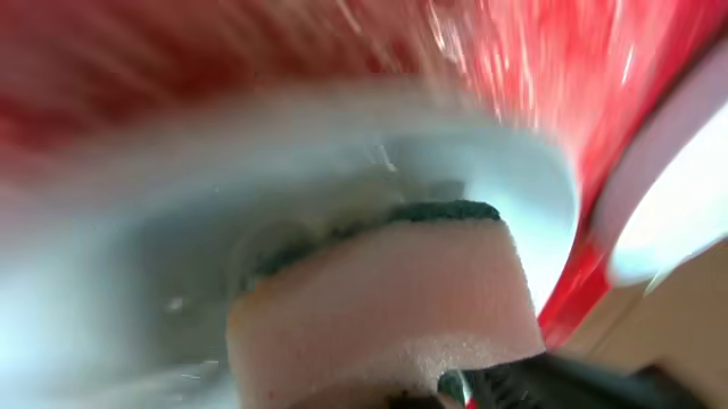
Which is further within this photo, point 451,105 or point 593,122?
point 593,122

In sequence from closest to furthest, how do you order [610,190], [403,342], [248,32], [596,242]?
[248,32] → [403,342] → [610,190] → [596,242]

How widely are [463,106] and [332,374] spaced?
0.06 m

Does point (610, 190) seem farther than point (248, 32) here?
Yes

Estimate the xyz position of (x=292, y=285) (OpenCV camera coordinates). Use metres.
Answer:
(-0.014, 0.016, 0.074)

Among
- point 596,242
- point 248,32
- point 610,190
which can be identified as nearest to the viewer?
point 248,32

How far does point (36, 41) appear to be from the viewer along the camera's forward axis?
0.04m

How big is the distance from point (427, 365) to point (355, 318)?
0.02 m

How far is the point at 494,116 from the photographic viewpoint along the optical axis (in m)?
0.09

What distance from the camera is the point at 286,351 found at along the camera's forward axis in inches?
2.76

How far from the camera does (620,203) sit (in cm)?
16.4

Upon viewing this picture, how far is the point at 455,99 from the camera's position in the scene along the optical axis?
0.260 ft

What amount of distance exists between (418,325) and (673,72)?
5.75 inches

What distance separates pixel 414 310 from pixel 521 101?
6.0cm

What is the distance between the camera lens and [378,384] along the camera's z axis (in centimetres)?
7.1

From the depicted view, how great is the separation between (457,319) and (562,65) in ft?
0.23

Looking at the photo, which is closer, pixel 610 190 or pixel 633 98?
pixel 633 98

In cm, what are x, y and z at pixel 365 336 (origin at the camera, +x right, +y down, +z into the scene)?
(0.0, 2.5, 6.9)

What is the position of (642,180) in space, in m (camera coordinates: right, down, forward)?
(0.117, -0.011, 0.154)

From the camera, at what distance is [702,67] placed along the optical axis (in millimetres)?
142

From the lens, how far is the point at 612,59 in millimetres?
106

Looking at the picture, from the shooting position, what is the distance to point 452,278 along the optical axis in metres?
0.07
